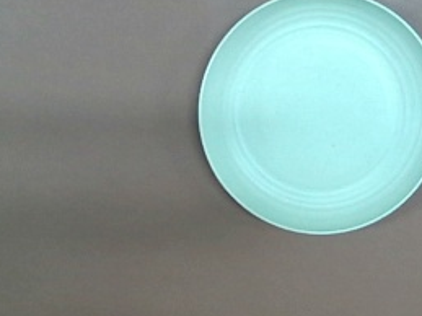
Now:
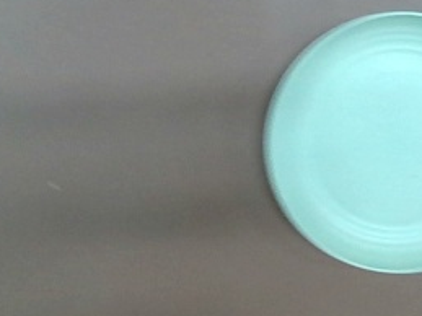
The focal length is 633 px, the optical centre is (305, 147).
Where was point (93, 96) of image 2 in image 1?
[37, 55]
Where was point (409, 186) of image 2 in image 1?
[331, 154]
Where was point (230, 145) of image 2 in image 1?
[165, 109]
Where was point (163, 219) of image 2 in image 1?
[98, 176]
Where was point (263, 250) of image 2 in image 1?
[192, 210]
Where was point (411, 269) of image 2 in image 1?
[329, 232]
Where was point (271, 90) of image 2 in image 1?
[206, 58]
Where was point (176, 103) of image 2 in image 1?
[116, 66]
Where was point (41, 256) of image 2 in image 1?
out of view
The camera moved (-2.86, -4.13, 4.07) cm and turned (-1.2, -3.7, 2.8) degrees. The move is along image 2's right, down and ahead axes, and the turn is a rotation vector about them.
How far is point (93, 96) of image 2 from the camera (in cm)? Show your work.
In image 1: (37, 55)
Lens distortion: small
Corrected for the turn = (37, 55) rotated by (1.2, 3.7, -2.8) degrees = (79, 56)
Disparity in y = 56 − 96 = -40 px
Pixels from centre = 56 − 147 = -91 px
Depth = (focal length × move down − pixels from centre × move ahead) ÷ disparity = (633 × (-4.13) − (-91) × 4.07) ÷ (-40) = (-2614.29 − (-370.37)) ÷ (-40) = -2243.92 ÷ (-40) = 56.1 cm
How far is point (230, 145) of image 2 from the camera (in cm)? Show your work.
In image 1: (165, 109)
Lens distortion: small
Corrected for the turn = (165, 109) rotated by (1.2, 3.7, -2.8) degrees = (205, 102)
Disparity in y = 102 − 145 = -43 px
Pixels from centre = 102 − 147 = -45 px
Depth = (focal length × move down − pixels from centre × move ahead) ÷ disparity = (633 × (-4.13) − (-45) × 4.07) ÷ (-43) = (-2614.29 − (-183.15)) ÷ (-43) = -2431.14 ÷ (-43) = 56.5 cm
